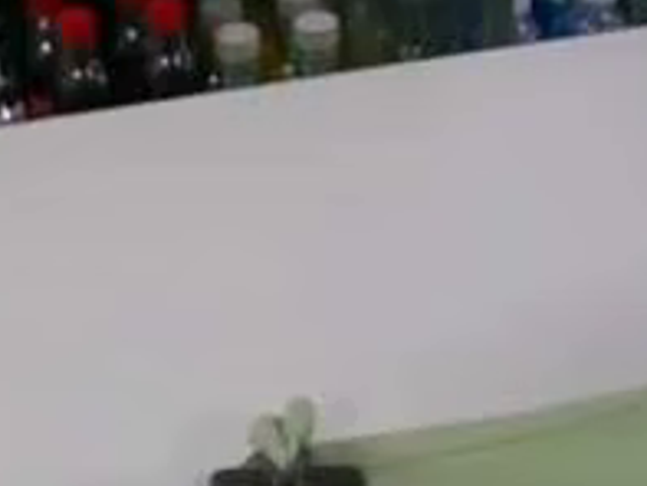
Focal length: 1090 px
Operator: Given the green cloth at (297, 425) and the point at (24, 90), return the one farther from the camera. Format: JSON
Robot: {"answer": "point at (24, 90)"}
Operator: Depth estimate for the point at (139, 37), please. (Unit: inches) Format: JSON
Robot: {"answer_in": 36.0}
Operator: is the point at (316, 395) closer than 5 inches to the camera
Format: JSON
Robot: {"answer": false}
Operator: I'd like to know the distance between the green cloth at (297, 425) and the point at (139, 37). (Unit: inches) Format: JSON
Robot: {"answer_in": 28.4}
Operator: At what distance from the camera does the point at (83, 14) appear, in inches? Format: JSON
Robot: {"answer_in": 34.4}
Operator: How far off is the point at (1, 353) from whoever took this picture, in inches? Format: JSON
Robot: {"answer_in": 10.5}
